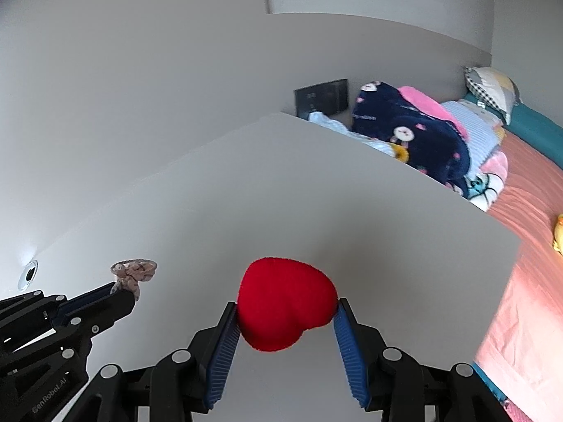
Would a 80 mm slot accommodate the red heart-shaped cushion widthwise? (yes/no) Yes.
If I drew a straight line from the dark blue rabbit-print blanket @ (430, 144) to the red heart-shaped cushion @ (284, 296), how long would it be? Answer in mm. No need to be exact. 479 mm.
